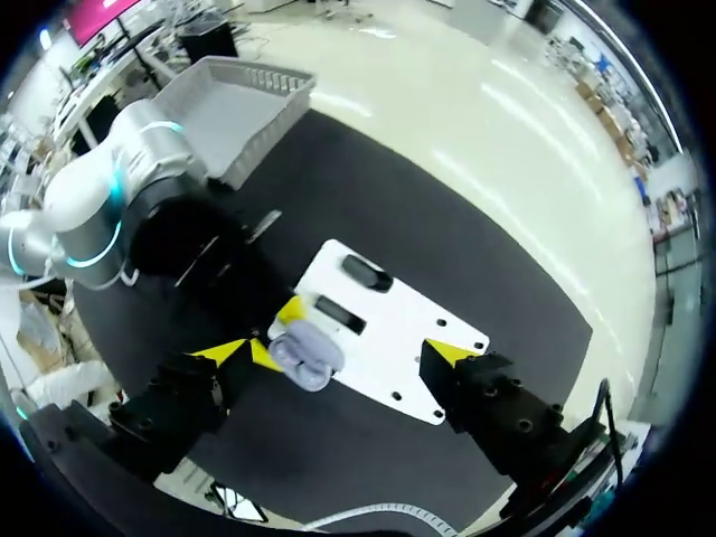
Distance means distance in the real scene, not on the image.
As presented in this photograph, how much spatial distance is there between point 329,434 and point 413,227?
32.7cm

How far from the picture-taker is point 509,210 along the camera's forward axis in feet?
1.16

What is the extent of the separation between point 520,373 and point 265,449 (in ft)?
1.44

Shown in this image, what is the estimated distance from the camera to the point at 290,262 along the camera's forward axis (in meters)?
0.32

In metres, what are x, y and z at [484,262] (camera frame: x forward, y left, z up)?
(0.331, -0.223, -0.002)

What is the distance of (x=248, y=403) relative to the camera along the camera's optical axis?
275 mm

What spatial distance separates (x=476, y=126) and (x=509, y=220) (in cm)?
20.2

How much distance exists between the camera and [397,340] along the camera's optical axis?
300mm

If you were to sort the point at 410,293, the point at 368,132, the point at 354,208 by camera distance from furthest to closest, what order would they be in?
the point at 368,132
the point at 354,208
the point at 410,293

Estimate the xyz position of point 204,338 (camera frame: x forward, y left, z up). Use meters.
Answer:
(0.290, 0.205, -0.113)

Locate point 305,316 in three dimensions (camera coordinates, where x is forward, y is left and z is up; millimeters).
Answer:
(302, 50, -71)

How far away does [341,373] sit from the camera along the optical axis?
28.9cm

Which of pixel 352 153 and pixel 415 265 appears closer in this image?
pixel 415 265

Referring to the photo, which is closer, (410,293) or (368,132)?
(410,293)

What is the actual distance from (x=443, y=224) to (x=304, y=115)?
1.008 ft

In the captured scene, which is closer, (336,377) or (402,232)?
(336,377)

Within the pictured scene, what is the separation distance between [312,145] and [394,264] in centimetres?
23.1

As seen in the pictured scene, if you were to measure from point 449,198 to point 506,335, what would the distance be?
0.25m

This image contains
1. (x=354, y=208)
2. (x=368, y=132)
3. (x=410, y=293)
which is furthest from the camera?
(x=368, y=132)

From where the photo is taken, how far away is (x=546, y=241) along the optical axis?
35.0cm

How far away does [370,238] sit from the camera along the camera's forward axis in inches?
12.96

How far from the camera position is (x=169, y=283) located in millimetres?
300

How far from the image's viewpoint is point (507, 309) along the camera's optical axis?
31.8 centimetres
